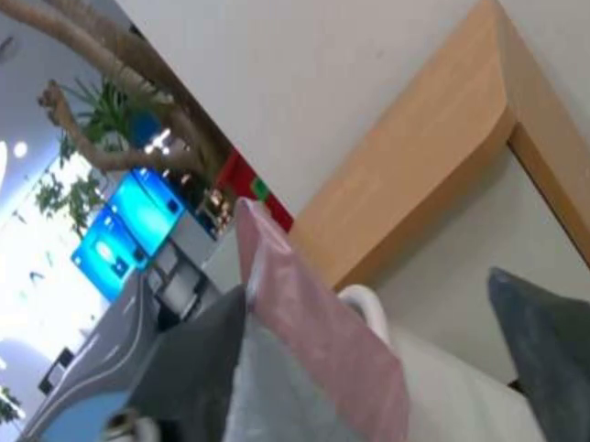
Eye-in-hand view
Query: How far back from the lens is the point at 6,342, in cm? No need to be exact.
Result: 494 centimeters or so.
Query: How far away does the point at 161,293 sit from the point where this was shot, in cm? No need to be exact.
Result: Depth: 585 centimeters.
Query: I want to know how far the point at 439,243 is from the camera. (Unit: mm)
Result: It's roughly 358 millimeters from the lens.
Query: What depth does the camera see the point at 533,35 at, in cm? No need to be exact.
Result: The point at 533,35 sits about 59 centimeters away.
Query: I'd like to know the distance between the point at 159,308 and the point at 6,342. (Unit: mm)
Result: Approximately 1592 millimeters.
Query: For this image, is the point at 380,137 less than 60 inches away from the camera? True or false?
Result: True
